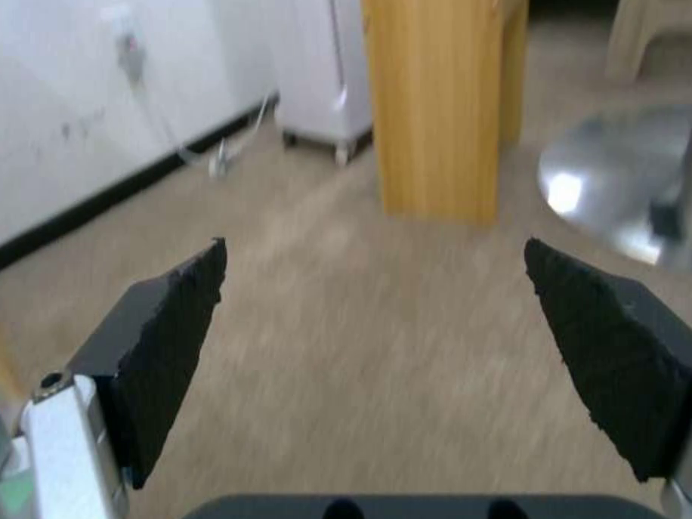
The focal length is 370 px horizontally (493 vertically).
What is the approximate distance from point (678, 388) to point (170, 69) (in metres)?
1.396

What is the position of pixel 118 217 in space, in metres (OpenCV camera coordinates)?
(-0.669, -0.093, 1.083)

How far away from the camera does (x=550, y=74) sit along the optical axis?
1.254 meters

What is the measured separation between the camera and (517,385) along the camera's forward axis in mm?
463

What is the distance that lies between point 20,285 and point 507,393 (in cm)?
109.8

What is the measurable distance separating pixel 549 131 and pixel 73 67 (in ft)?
4.250

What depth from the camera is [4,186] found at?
37.93 inches

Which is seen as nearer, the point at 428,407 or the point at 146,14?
the point at 428,407

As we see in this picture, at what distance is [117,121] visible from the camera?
3.663 feet

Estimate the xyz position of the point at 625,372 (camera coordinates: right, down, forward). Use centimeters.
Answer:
(6.4, 1.9, 8.3)

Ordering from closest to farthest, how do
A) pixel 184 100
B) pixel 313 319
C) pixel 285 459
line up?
pixel 285 459 < pixel 313 319 < pixel 184 100

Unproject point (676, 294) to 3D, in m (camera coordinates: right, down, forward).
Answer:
(0.459, 0.036, 0.504)

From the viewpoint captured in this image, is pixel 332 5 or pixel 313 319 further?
pixel 332 5

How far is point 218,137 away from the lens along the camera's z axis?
1.383 meters

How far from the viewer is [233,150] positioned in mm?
1287

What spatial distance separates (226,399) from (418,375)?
11.00 inches

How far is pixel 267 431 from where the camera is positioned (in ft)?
1.605

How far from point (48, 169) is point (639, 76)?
5.669 feet

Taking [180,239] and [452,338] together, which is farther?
[180,239]

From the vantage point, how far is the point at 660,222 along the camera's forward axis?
23.32 inches

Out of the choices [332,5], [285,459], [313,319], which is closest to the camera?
[285,459]

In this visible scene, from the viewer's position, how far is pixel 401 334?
0.560m

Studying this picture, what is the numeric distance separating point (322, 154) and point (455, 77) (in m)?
0.568
